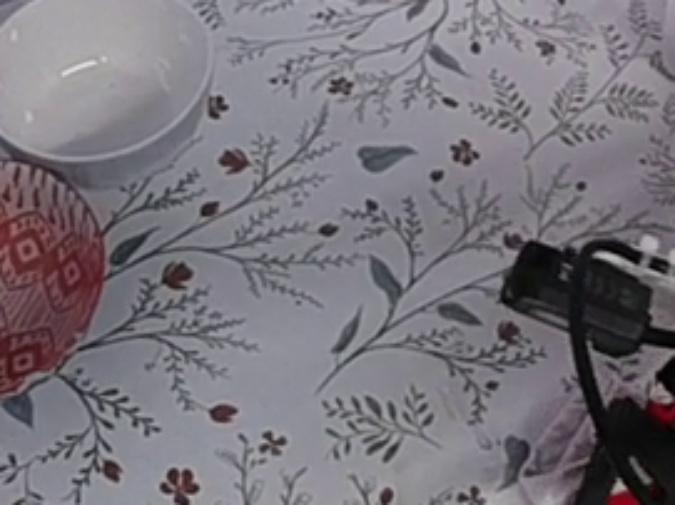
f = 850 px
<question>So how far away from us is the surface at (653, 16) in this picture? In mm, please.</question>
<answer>543</answer>
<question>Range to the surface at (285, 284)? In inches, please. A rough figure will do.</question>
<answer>16</answer>
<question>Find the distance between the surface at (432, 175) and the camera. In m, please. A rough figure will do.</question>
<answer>0.46</answer>
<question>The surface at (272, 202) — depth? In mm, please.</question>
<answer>439</answer>
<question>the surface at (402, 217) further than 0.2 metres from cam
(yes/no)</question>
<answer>Yes</answer>
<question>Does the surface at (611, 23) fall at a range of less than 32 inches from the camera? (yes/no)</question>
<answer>Yes</answer>
